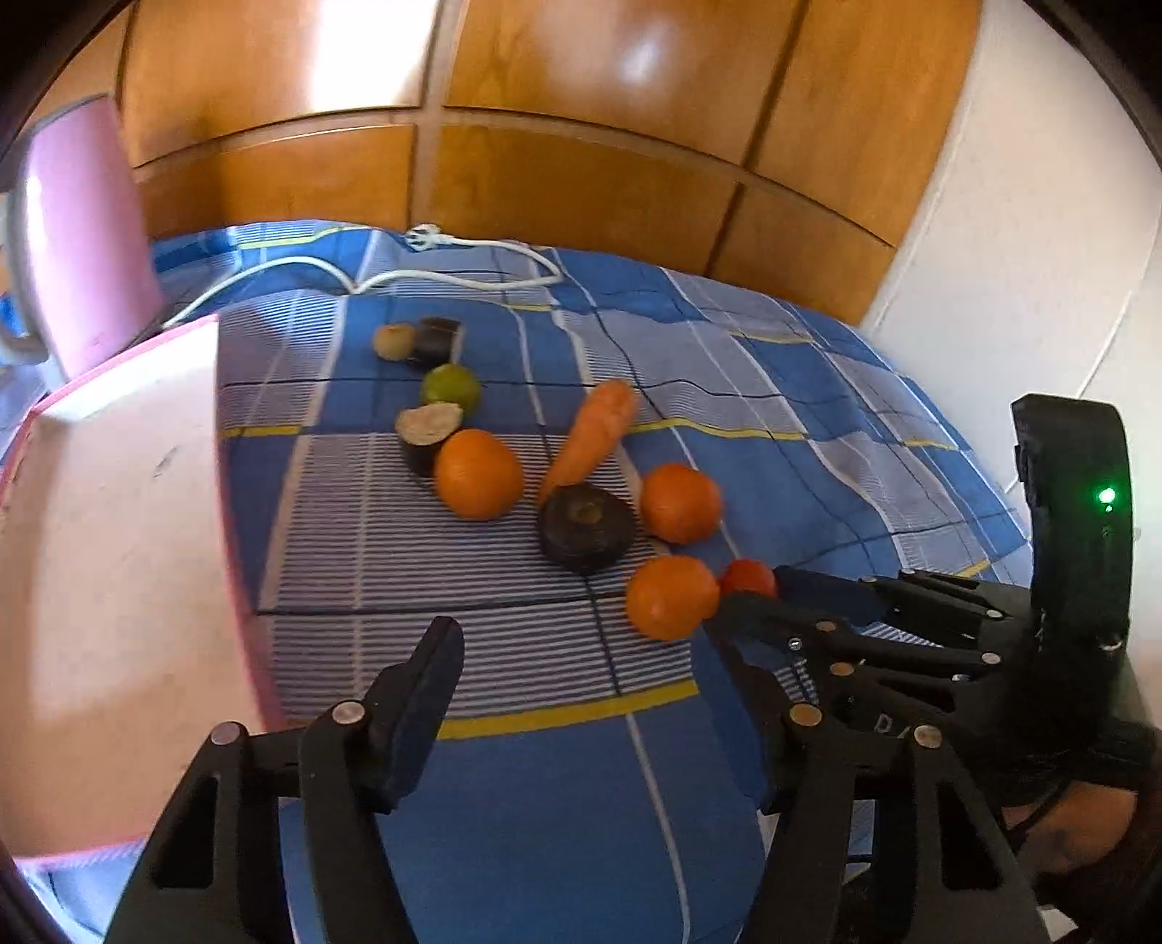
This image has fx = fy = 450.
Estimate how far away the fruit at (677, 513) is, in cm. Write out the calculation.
Physical span ≈ 3.6 cm
Endpoints: (668, 541), (692, 468)
Span in the image = √((692 - 668)² + (541 - 468)²) = 77 px
Distance = focal length · physical span / span in the image = 450 · 3.6 / 77 = 21.0 cm
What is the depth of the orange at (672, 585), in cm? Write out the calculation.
Physical span ≈ 3.3 cm
Endpoints: (672, 555), (672, 640)
Span in the image = 640 - 555 = 85 px
Distance = focal length · physical span / span in the image = 450 · 3.3 / 85 = 17.5 cm
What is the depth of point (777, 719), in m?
0.07
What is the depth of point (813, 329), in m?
0.50
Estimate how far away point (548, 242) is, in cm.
45.4
